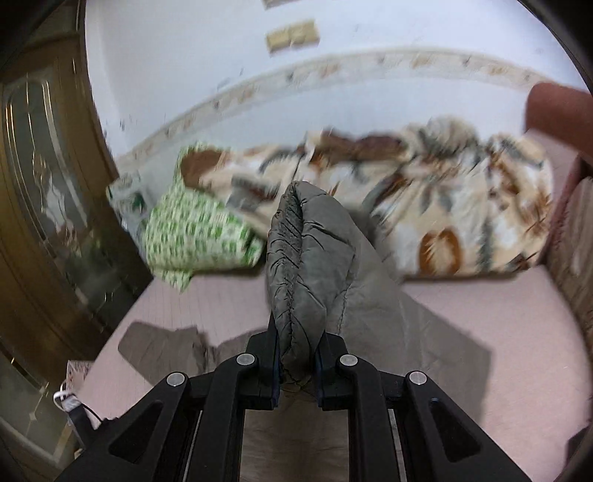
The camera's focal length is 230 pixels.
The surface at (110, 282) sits 34.9 in from the camera.
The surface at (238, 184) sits 21.3 in from the camera.
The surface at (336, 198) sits 21.7 in from the camera.
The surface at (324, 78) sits 21.6 in from the camera.
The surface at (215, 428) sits 1.8 in from the camera.
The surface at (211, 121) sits 28.5 in from the camera.
